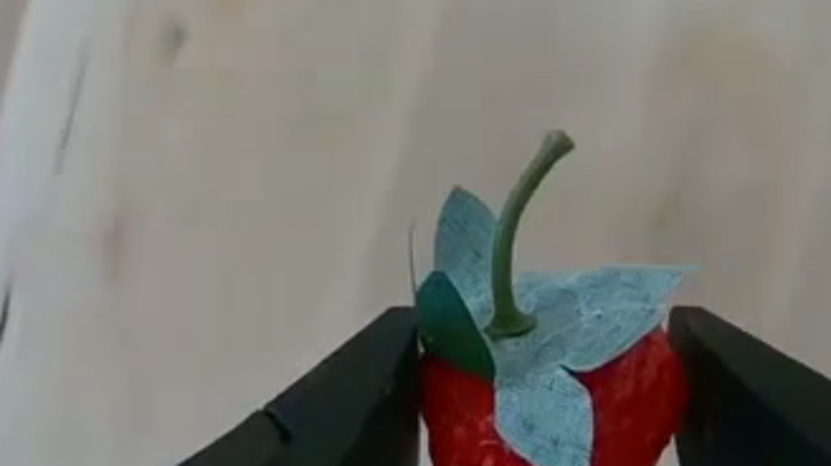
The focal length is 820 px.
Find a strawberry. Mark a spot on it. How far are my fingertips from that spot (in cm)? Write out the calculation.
Where the fingertips would meet: pixel (561, 350), depth ~ 11.0 cm
Strawberry: pixel (556, 388), depth ~ 9.0 cm
Forward = object depth - fingertip depth = 9.0 - 11.0 = -2.0 cm
Right of the fingertips ~ -0.2 cm
Down from the fingertips ~ 0.1 cm
Distance = sqrt(forward**2 + right**2 + down**2) = sqrt((-2.0)**2 + (-0.2)**2 + 0.1**2) = 2.0 cm
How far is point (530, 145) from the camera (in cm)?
17.8
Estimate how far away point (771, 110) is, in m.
0.177
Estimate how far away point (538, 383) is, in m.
0.091
